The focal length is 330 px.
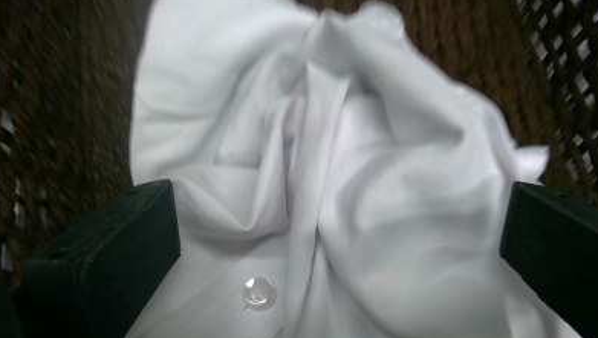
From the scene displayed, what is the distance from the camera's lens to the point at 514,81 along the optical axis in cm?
18.2

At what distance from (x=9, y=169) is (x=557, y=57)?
0.843ft

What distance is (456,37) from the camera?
7.44 inches

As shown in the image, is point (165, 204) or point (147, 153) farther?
point (147, 153)

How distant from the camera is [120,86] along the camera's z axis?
0.18 meters

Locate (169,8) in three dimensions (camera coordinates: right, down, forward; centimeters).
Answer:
(-5.2, -6.5, 13.5)

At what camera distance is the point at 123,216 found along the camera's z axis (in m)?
0.07

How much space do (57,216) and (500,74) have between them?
0.763ft

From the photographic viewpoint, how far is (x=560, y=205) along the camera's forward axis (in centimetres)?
7.1

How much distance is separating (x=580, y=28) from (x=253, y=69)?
16.2cm

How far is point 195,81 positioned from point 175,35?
0.065 feet

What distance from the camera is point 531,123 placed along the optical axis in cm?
17.6

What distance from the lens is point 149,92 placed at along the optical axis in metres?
0.13

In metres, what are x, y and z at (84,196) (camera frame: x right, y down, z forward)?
(-0.104, 0.014, 0.163)

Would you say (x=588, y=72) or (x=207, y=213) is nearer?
(x=207, y=213)

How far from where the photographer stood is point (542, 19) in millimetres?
180

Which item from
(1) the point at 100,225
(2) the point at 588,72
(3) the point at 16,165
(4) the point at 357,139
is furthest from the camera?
(2) the point at 588,72

